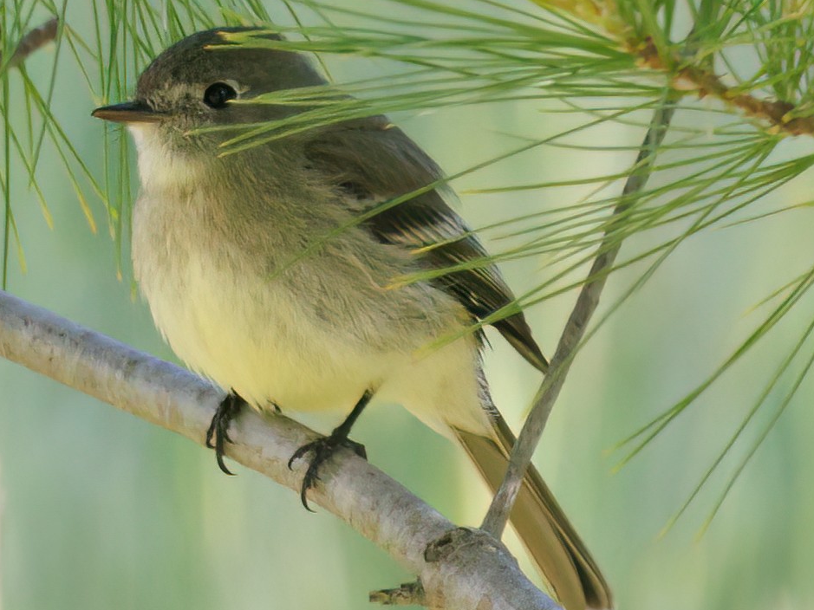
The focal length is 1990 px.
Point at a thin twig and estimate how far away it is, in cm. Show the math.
Pixel: (575, 325)
Endpoints: (490, 532), (670, 94)
Size in pixels = √((670 − 490)² + (532 − 94)²) = 474 px
Actual size ≈ 7.2 cm
Distance = focal length × actual size ÷ size in pixels = 1990 × 7.2 ÷ 474 = 30.2 cm
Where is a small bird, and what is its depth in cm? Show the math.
Pixel: (322, 272)
Endpoints: (146, 71), (610, 604)
Size in pixels = √((610 − 146)² + (604 − 71)²) = 707 px
Actual size ≈ 13.2 cm
Distance = focal length × actual size ÷ size in pixels = 1990 × 13.2 ÷ 707 = 37.2 cm
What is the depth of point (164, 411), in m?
0.349
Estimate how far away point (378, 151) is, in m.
0.390
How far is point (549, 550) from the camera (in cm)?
37.9
